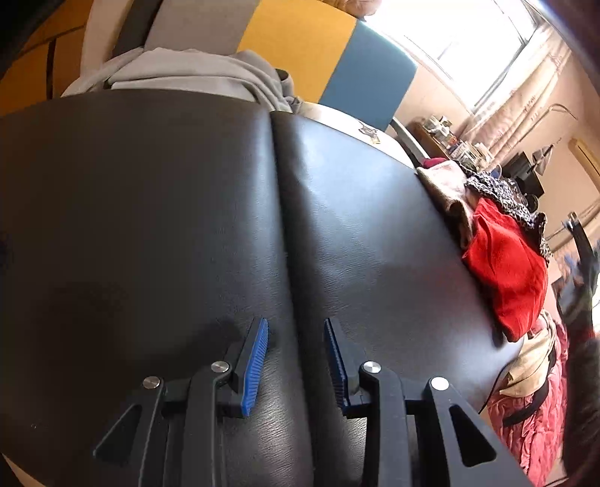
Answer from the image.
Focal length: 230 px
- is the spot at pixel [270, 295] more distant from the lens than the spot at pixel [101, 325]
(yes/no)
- Yes
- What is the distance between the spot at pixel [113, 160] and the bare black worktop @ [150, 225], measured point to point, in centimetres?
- 10.9cm
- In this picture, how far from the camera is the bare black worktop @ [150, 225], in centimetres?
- 16.2cm
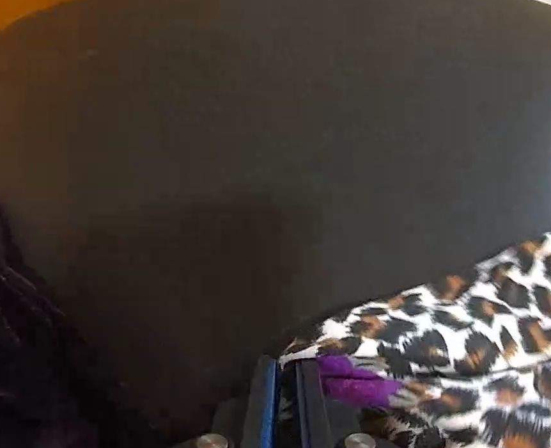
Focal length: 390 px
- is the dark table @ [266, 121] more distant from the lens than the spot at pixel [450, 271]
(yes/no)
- Yes
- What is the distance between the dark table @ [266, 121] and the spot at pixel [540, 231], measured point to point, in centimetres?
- 14.5cm
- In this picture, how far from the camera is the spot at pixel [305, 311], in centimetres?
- 14.6cm
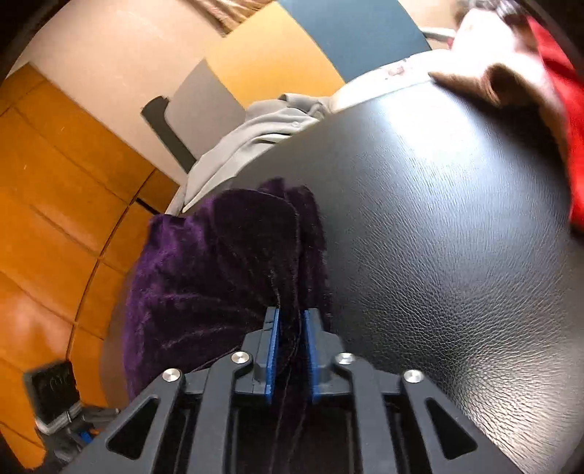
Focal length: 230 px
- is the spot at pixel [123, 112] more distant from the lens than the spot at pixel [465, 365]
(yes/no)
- Yes
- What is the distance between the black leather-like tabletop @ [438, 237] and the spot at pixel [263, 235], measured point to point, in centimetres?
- 12.8cm
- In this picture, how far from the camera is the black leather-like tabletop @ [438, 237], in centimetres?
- 13.4cm
